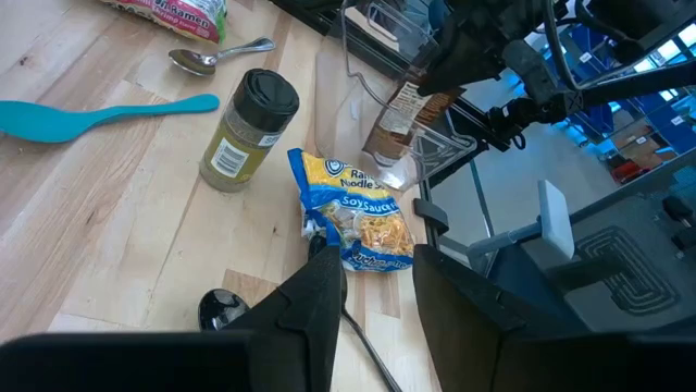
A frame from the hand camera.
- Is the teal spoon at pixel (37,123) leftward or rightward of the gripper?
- left
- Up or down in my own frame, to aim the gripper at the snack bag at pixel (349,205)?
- down
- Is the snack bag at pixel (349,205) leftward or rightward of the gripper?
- left
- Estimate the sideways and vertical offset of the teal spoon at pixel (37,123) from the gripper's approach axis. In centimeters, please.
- left by 22.8 centimeters and up by 2.2 centimeters
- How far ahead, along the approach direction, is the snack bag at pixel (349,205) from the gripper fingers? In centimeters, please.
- 21.5 centimeters
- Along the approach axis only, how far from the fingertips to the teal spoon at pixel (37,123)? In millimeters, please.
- 148 millimeters
